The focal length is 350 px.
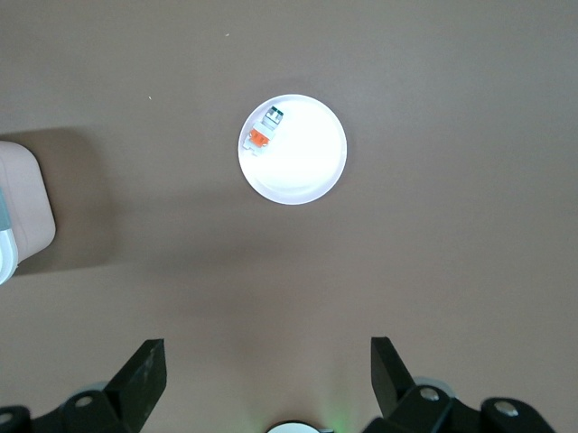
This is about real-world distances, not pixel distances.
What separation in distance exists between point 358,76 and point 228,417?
28.12 inches

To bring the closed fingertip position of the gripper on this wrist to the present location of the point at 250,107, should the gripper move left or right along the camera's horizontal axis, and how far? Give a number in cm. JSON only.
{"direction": "left", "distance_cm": 5.8}

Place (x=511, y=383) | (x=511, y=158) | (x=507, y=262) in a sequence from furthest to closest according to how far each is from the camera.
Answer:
(x=511, y=383)
(x=507, y=262)
(x=511, y=158)

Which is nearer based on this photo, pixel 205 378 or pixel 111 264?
pixel 111 264

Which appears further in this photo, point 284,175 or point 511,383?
point 511,383

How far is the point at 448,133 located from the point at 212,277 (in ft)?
1.629

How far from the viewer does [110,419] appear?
0.308 ft

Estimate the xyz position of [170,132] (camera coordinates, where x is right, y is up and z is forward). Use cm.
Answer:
(-21.0, 14.9, 60.5)

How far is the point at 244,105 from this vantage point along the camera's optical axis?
594 mm

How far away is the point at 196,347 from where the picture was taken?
27.30 inches

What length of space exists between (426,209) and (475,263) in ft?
0.471

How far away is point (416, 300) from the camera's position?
66.6cm

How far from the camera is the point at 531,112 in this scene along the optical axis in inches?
23.22

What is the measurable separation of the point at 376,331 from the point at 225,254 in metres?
0.328

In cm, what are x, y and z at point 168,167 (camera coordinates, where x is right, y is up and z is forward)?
(-21.7, 9.0, 61.8)

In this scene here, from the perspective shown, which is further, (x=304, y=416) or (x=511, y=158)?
(x=304, y=416)

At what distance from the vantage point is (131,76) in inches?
23.06

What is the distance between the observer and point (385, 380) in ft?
0.410

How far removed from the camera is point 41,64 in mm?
583

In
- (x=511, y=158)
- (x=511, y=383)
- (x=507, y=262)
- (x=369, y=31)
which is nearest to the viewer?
(x=369, y=31)

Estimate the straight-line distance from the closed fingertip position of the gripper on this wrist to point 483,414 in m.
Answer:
0.093

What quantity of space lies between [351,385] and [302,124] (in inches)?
20.61

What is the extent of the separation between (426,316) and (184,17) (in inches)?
26.97

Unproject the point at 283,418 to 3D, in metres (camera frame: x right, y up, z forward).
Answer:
(-0.016, -0.420, 0.727)

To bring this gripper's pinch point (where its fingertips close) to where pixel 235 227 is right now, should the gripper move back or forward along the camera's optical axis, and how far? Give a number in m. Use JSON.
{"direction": "forward", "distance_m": 0.476}

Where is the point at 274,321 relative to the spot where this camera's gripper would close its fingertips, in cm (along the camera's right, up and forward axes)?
(-2.2, -14.2, 51.5)

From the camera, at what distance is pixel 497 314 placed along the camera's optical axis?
2.199 ft
